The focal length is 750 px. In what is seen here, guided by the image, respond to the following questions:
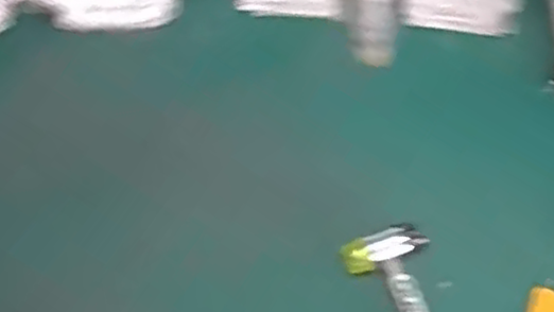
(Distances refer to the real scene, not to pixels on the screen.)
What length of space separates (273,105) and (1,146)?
0.247 meters

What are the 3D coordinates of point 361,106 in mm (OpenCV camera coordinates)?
(84, -49, 742)

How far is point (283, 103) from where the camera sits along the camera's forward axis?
0.729 metres

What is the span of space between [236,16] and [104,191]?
0.683ft

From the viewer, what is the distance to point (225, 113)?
0.705 m

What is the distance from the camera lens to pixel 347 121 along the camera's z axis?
0.745 m

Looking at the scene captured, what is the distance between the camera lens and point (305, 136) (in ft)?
2.434

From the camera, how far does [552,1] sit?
664 millimetres

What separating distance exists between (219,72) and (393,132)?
0.185 metres

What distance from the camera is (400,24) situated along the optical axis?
0.710 metres

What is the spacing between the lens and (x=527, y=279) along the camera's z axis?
56.4 cm

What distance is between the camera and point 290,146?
739 millimetres

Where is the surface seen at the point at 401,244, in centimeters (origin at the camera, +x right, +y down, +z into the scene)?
(9.6, 6.8, 57.2)

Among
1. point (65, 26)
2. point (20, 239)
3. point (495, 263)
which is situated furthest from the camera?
point (65, 26)

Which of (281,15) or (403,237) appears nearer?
(403,237)

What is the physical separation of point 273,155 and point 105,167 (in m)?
0.164

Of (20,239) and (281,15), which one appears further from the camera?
(281,15)

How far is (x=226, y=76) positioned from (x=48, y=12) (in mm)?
179

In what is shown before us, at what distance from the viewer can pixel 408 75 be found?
730 millimetres

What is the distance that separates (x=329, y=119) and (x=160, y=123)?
171 millimetres

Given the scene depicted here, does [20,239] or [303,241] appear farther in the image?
[303,241]

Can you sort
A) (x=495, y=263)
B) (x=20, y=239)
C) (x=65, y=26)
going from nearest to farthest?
(x=495, y=263)
(x=20, y=239)
(x=65, y=26)

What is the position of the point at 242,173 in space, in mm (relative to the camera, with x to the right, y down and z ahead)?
(-32, 17, 711)
